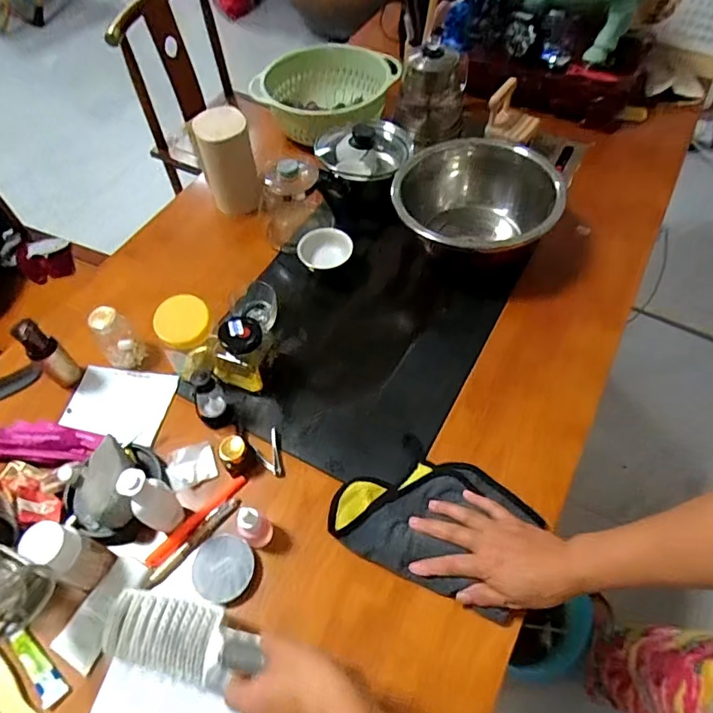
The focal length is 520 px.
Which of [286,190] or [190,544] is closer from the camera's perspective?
[190,544]

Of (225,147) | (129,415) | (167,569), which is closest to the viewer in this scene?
(167,569)

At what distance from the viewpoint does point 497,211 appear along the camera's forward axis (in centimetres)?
86.7

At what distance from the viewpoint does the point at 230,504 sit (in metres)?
0.622

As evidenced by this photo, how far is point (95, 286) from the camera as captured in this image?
0.818m

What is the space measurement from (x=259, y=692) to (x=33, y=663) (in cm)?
28.5

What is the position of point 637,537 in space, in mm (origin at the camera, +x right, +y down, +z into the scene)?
(240, 154, 444)

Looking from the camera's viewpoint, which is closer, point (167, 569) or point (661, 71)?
point (167, 569)

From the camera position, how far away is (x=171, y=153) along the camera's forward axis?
1.527 meters

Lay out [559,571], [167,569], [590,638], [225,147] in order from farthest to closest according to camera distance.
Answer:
[590,638], [225,147], [167,569], [559,571]

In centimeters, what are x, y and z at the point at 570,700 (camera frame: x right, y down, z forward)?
(44.7, 71.9, 108.7)

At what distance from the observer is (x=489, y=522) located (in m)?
0.565

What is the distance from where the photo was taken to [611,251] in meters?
0.843

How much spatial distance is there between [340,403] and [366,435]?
60 mm

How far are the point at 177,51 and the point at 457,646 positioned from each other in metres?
1.577

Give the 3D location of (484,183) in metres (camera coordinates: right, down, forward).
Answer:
(0.202, -0.272, 0.818)

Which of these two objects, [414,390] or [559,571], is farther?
[414,390]

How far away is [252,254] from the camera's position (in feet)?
2.894

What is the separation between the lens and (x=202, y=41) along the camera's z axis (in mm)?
1511

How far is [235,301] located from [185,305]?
0.355 feet

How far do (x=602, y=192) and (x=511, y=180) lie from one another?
41.8 centimetres

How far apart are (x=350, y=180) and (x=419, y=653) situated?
649 mm

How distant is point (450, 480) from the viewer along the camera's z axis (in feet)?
2.012
